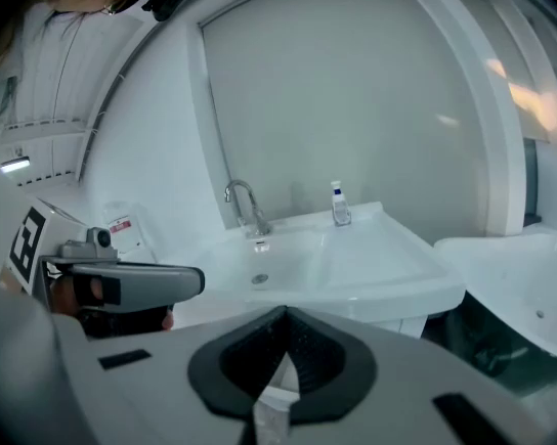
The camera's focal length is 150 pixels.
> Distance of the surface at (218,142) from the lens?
The surface at (218,142) sits about 85.0 centimeters away.
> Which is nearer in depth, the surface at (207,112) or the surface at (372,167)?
The surface at (372,167).
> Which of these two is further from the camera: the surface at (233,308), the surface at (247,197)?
The surface at (247,197) is further.
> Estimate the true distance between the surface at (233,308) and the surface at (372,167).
The distance is about 77.9 centimeters.
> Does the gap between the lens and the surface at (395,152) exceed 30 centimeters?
Yes
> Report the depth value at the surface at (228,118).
I'd say 81.1 centimeters.
